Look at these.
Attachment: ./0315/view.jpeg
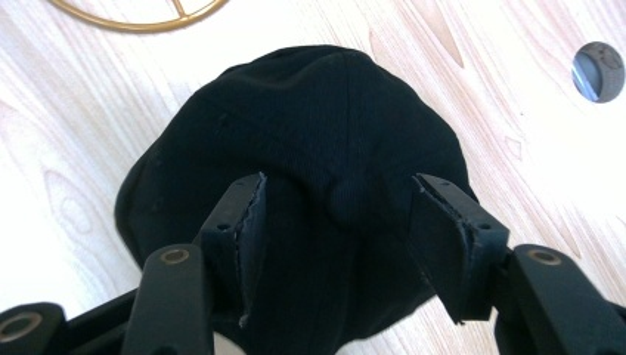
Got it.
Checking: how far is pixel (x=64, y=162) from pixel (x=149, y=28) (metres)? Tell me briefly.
It comes to 0.100m.

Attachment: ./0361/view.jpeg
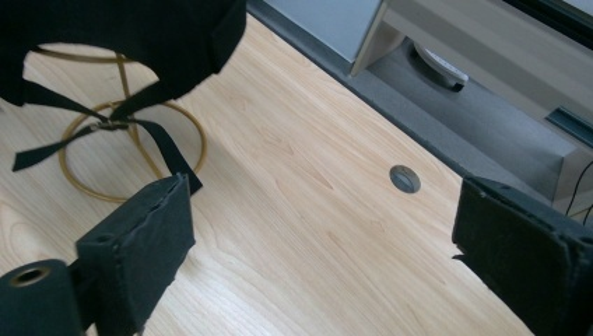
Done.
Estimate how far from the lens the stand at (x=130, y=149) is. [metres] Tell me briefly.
Estimated at 0.361m.

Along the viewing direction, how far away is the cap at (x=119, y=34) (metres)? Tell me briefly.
Its depth is about 0.183m.

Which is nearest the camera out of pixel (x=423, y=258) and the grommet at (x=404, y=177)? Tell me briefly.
Closer: pixel (x=423, y=258)

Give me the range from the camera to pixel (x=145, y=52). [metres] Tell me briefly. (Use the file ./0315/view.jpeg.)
0.208m from the camera.

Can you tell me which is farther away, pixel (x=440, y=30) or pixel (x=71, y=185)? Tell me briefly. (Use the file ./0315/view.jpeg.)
Pixel (x=440, y=30) is the farther one.

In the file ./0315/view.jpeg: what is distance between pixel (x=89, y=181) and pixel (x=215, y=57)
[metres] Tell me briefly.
Approximately 0.113m.

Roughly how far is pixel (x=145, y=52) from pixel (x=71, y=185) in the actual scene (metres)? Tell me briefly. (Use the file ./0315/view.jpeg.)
Just about 0.096m.

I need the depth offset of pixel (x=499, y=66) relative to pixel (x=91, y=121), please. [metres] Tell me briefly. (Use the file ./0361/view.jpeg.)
It's 0.832m farther away.

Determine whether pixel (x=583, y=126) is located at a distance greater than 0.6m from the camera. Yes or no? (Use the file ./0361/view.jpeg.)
Yes.

